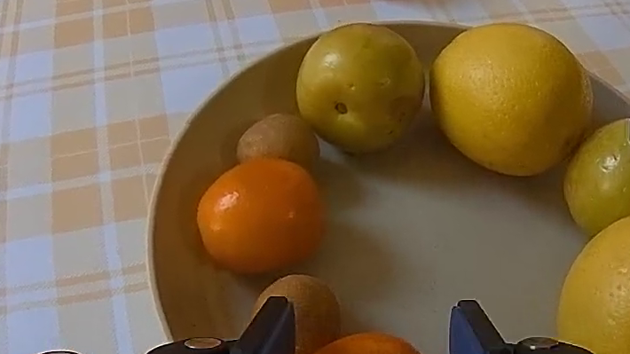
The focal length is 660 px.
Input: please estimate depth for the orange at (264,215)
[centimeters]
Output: 19.2 centimeters.
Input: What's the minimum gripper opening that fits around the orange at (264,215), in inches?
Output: 1.5 inches.
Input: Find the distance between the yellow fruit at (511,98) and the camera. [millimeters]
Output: 215 millimeters.
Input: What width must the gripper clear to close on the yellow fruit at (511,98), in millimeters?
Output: 57 millimeters.
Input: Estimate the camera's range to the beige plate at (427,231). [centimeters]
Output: 22.8 centimeters.
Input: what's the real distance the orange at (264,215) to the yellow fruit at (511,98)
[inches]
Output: 3.5 inches.
